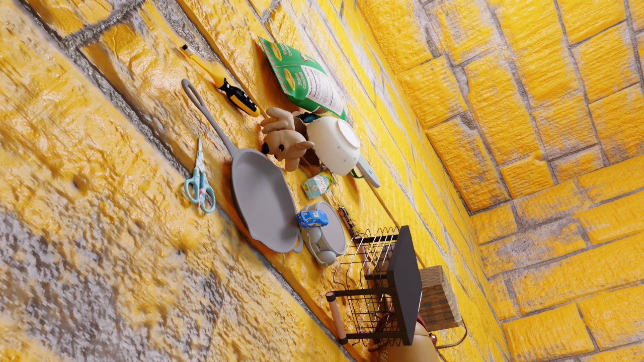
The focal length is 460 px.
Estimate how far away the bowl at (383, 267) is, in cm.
116.2
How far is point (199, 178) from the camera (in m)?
0.677
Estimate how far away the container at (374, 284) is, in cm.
93.2
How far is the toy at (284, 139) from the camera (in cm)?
91.5
